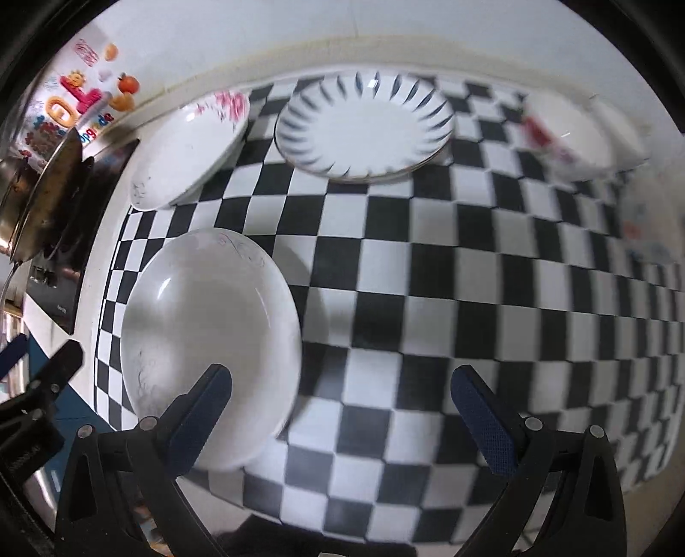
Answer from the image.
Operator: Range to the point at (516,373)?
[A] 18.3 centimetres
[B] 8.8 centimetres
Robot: [A]
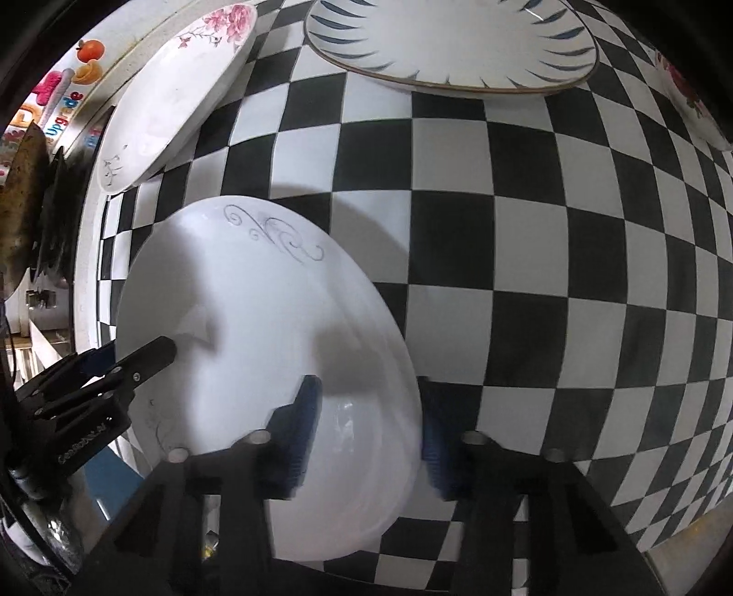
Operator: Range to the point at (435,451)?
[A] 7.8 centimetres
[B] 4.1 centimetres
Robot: [A]
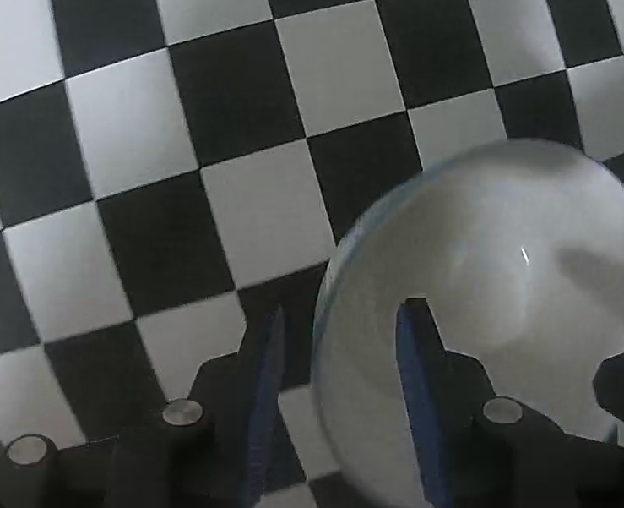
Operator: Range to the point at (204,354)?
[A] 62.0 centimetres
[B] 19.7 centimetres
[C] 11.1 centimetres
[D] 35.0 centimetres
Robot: [B]
